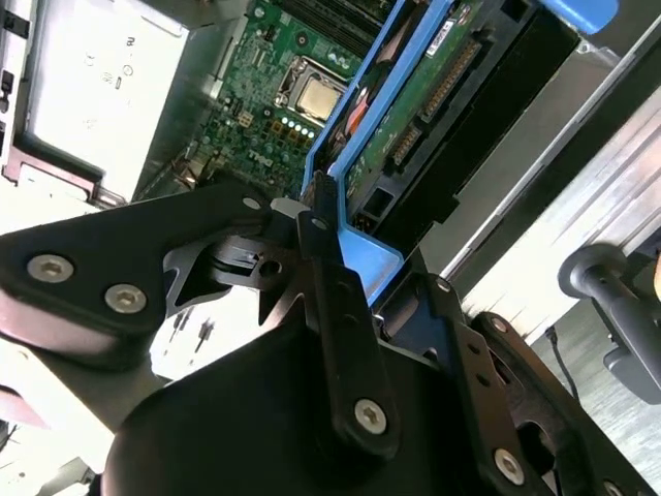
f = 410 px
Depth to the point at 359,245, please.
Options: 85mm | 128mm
128mm
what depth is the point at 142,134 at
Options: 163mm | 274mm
274mm
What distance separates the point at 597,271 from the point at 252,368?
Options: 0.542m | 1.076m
0.542m
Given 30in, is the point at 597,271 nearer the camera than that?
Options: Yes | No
Yes
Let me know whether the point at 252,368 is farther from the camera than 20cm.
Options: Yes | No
No
